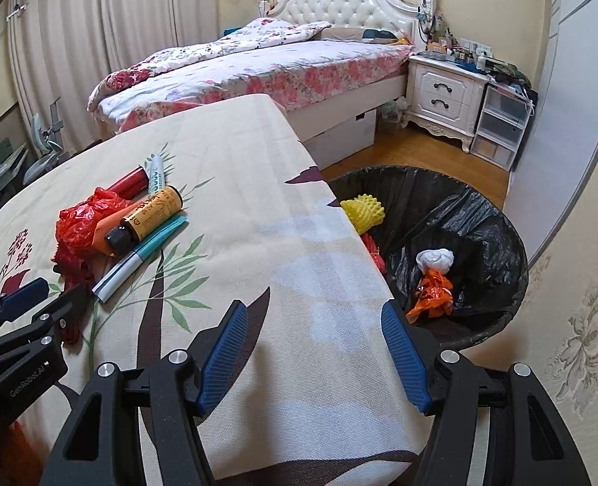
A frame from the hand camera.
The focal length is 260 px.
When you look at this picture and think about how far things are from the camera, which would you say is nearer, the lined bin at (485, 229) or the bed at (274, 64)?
the lined bin
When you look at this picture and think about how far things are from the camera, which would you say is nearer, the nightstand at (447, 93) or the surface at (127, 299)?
the surface at (127, 299)
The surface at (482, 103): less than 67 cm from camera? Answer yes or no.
no
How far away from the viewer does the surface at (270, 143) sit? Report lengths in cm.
27.1 cm
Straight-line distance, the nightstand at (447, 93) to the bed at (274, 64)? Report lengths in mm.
1178 mm
